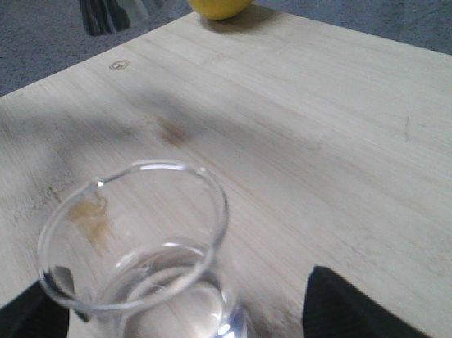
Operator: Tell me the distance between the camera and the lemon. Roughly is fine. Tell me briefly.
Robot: Roughly 32 cm from the viewpoint.
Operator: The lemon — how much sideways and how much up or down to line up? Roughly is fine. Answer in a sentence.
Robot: Jog 2 cm to the right and 9 cm up.
